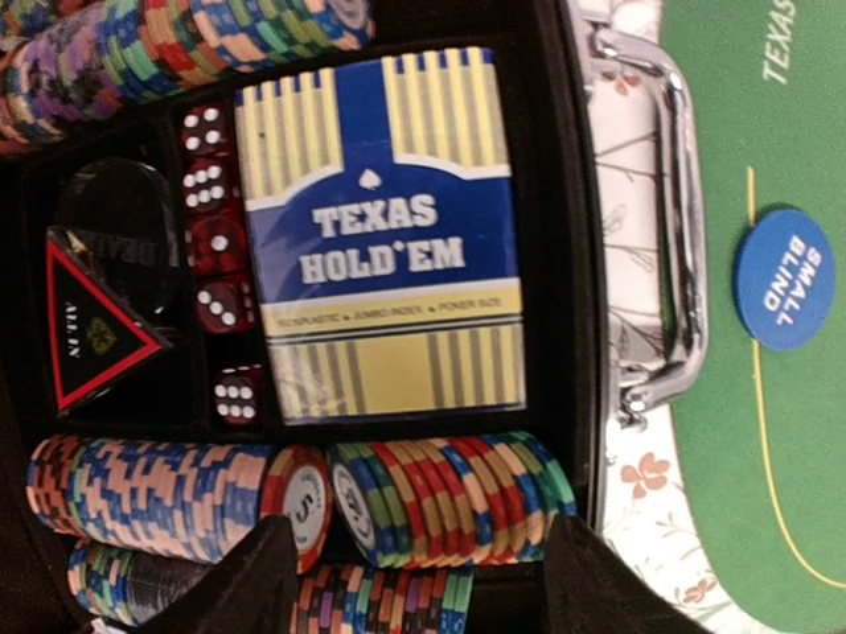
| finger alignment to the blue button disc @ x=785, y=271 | right: 4.8 in / up: 1.9 in |
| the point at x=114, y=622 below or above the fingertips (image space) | below |
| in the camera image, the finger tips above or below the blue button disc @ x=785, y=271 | below |
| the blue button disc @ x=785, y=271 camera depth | 4.6 in |
